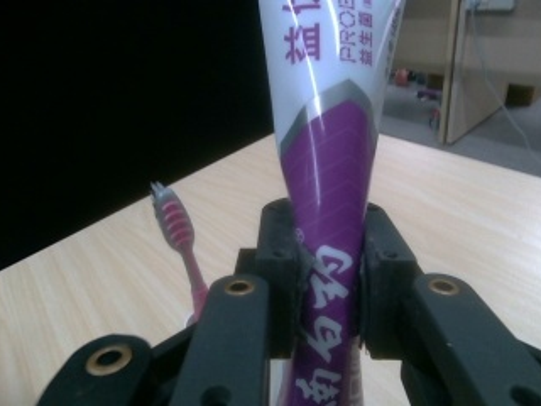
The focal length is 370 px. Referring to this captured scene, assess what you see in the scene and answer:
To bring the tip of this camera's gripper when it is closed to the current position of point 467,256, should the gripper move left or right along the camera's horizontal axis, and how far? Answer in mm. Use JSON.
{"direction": "right", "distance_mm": 172}

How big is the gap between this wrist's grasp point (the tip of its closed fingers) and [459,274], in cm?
26.6

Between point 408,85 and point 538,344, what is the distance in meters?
2.536

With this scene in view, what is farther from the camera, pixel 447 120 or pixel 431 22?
pixel 447 120

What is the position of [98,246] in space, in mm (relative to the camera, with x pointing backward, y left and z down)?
(-446, 204, 52)

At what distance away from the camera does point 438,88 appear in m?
2.138

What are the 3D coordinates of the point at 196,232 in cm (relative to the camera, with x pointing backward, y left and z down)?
(-43.6, 8.6, 3.5)

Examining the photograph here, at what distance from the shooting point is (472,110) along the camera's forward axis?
174.6 cm

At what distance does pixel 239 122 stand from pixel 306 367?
582 mm

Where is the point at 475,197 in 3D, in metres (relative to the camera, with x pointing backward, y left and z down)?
(-0.403, -0.232, -0.007)

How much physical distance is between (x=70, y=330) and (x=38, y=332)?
1.31 inches

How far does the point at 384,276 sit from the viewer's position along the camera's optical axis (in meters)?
0.073

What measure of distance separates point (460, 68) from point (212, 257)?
1.587 m

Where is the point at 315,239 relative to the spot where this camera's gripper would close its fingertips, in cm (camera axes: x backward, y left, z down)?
(3.2, 0.4, 0.2)

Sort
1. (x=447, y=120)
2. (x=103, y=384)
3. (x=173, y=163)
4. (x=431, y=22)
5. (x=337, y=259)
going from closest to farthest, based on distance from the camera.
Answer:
(x=103, y=384)
(x=337, y=259)
(x=173, y=163)
(x=431, y=22)
(x=447, y=120)

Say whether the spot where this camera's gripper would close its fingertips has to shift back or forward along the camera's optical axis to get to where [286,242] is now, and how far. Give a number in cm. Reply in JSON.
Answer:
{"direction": "back", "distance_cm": 3.3}

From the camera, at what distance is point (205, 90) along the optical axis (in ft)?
1.893

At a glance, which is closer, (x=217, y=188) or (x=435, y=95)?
(x=217, y=188)

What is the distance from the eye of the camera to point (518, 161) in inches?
59.75

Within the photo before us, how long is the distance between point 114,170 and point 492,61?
153.5cm

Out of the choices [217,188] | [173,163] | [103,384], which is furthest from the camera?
[173,163]

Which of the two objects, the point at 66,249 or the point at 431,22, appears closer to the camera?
the point at 66,249

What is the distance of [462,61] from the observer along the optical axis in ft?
5.021

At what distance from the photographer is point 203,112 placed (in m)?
0.586

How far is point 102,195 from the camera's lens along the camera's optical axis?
1.748ft

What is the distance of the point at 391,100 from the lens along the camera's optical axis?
7.707 feet

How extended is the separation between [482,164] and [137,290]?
1.409ft
